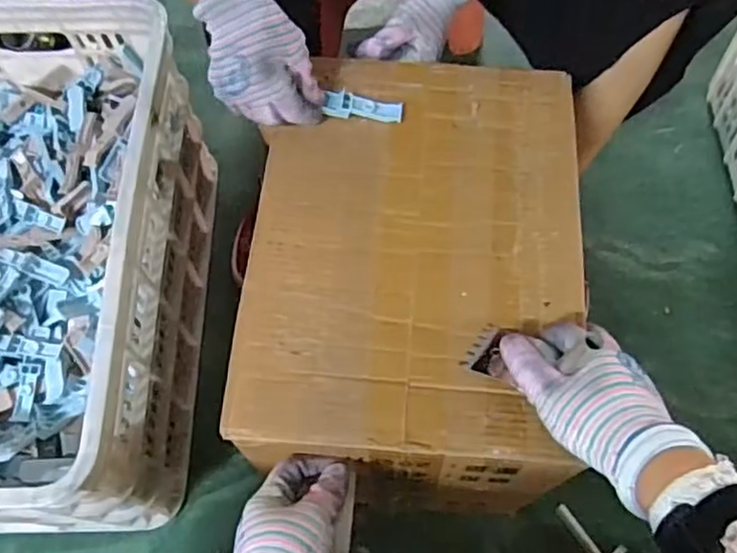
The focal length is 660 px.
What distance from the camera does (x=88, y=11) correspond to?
30.04 inches

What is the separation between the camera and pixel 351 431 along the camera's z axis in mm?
513

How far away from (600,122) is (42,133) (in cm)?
69.2

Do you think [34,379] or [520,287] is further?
[34,379]

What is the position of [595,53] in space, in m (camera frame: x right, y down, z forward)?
(0.265, -0.261, 0.771)

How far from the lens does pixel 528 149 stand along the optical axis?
2.081 ft

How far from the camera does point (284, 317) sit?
0.551 metres

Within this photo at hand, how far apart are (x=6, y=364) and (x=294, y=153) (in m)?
0.404

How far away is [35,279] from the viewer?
0.758 meters

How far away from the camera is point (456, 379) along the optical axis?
20.78 inches

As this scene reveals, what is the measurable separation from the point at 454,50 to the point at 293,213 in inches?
25.71

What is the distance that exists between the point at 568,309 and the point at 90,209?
1.840 feet

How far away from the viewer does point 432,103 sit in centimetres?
64.8

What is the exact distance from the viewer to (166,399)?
74.7cm

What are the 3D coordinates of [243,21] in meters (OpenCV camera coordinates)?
(-0.108, -0.220, 0.569)

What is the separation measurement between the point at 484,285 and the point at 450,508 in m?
0.299

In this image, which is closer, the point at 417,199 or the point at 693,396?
the point at 417,199

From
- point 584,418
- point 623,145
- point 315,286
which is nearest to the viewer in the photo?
point 584,418

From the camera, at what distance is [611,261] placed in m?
0.993

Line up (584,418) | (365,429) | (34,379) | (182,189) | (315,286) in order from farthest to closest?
(182,189) > (34,379) > (315,286) > (365,429) > (584,418)

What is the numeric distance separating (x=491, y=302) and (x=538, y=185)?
5.28 inches

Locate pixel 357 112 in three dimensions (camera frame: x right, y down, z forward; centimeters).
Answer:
(-1.1, -15.8, 63.5)
